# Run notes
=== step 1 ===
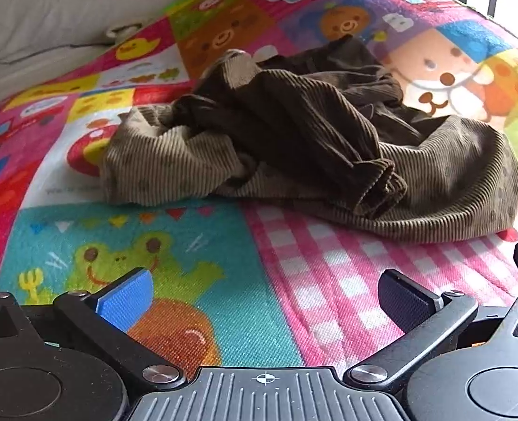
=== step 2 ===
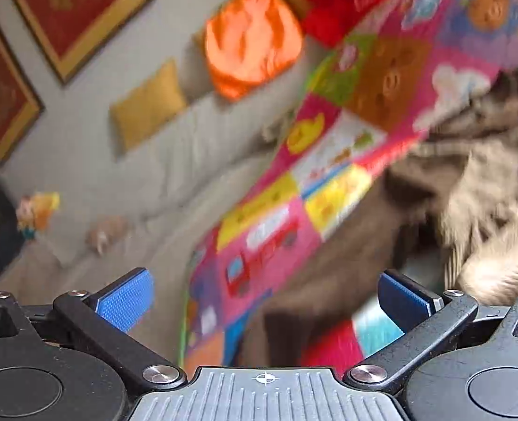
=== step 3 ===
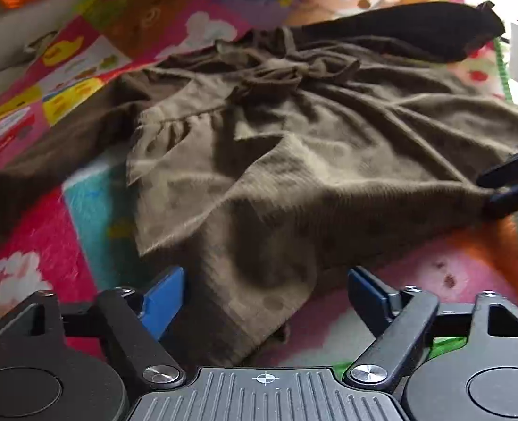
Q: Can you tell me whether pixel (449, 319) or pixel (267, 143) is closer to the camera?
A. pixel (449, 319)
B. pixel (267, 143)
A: A
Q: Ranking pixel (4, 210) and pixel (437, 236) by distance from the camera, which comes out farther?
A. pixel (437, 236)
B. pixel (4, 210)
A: B
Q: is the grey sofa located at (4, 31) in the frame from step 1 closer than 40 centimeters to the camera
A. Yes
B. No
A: B
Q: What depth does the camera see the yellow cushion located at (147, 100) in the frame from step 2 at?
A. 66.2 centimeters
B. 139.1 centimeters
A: B
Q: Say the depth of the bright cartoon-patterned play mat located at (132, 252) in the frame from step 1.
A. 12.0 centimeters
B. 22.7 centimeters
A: B
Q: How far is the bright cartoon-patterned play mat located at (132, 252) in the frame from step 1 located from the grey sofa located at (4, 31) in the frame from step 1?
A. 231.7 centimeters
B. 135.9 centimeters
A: B
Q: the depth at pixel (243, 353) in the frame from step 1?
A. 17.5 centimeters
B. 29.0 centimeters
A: A
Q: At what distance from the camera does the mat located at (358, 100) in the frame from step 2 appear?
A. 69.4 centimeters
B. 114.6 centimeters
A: A
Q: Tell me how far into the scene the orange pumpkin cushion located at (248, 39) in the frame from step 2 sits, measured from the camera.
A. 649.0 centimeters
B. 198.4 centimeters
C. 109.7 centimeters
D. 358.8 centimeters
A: C
